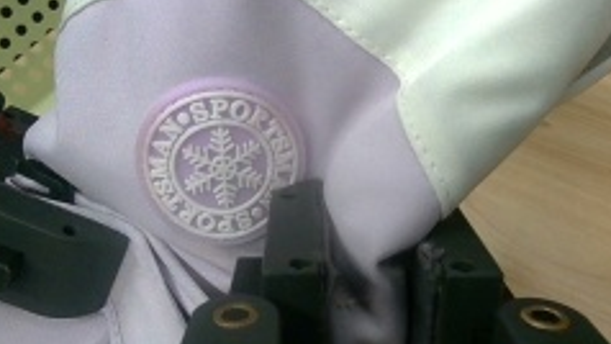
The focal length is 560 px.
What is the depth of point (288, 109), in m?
0.092
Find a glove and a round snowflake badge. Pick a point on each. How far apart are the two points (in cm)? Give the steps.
Glove: pixel (345, 42), depth ≈ 8.6 cm
Round snowflake badge: pixel (222, 155), depth ≈ 9.4 cm
Difference across the image ≈ 2.6 cm
Depth difference = 9.4 - 8.6 = 0.8 cm
Distance = sqrt(difference across the image^2 + depth difference^2) = sqrt(2.6^2 + 0.8^2) = 2.7 cm
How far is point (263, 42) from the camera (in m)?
0.087
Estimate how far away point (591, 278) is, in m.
0.245
